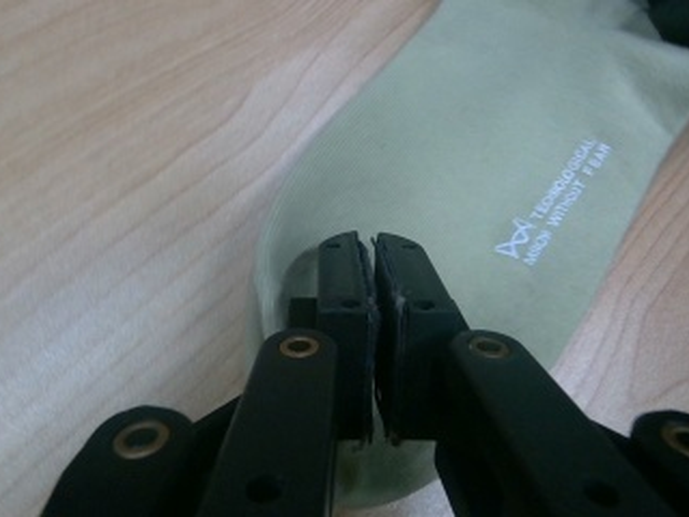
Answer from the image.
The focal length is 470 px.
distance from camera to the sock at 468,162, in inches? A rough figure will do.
Looks like 5 in.

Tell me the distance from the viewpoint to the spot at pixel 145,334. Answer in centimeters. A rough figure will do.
The camera is 11 cm from the spot at pixel 145,334.

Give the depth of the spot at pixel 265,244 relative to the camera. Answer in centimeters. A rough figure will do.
Looks like 11 cm.

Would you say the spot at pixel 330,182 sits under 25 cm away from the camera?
Yes

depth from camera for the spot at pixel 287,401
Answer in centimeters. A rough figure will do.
It's 6 cm away.

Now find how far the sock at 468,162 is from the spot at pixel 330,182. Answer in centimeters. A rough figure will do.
Best guess: 4 cm.

